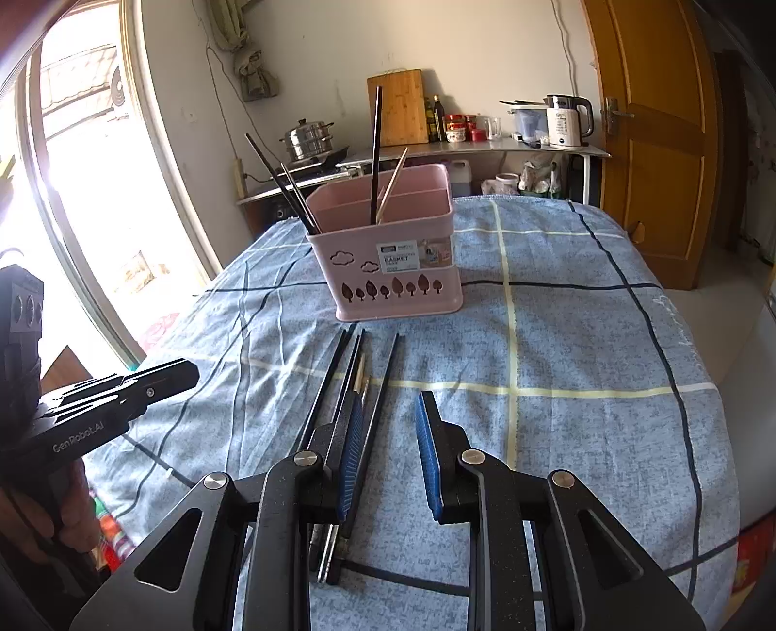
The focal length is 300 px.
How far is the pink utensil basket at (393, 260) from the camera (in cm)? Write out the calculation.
Physical size ≈ 13.8 cm
Edge pixels: (314, 253), (452, 237)
Apparent size = √((452 - 314)² + (253 - 237)²) = 139 px
Distance = focal length · physical size / apparent size = 300 · 13.8 / 139 = 29.8 cm
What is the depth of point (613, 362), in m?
0.21
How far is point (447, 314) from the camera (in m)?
0.32
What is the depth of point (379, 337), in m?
0.31
